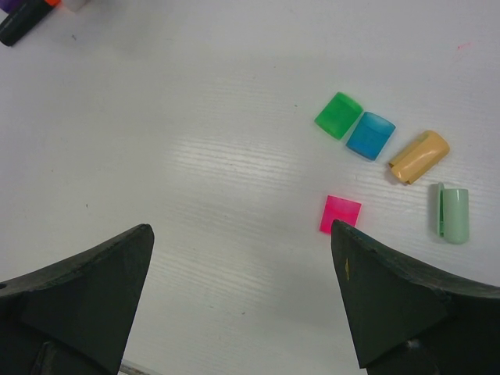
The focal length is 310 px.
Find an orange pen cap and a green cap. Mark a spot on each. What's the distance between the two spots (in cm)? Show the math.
Orange pen cap: at (430, 148), depth: about 22.3 cm
Green cap: at (342, 111), depth: about 24.5 cm
Difference in the image plane: about 6.6 cm
Depth difference = 24.5 - 22.3 = 2.2 cm
Total distance = sqrt(difference in the image plane^2 + depth difference^2) = sqrt(6.6^2 + 2.2^2) = 7.0 cm
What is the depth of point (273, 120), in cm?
27.0
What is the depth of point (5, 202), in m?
0.337
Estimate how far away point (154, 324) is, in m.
0.284
